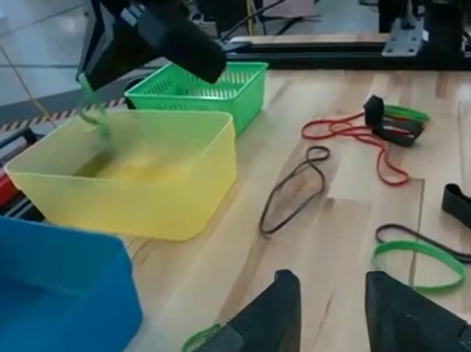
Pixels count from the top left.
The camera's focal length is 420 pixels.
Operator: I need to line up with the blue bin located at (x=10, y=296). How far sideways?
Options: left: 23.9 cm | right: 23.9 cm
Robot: left: 23.9 cm
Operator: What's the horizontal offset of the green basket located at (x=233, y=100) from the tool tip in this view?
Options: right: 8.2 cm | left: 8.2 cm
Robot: left: 8.2 cm
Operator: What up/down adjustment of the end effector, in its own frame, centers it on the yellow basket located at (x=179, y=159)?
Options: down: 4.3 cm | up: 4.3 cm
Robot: down: 4.3 cm
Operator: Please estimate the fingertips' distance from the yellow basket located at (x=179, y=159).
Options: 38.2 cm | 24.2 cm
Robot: 38.2 cm
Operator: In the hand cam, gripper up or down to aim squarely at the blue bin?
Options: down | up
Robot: down
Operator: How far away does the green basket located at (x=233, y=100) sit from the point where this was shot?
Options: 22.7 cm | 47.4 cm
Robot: 47.4 cm
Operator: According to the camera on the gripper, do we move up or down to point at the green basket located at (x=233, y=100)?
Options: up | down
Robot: up
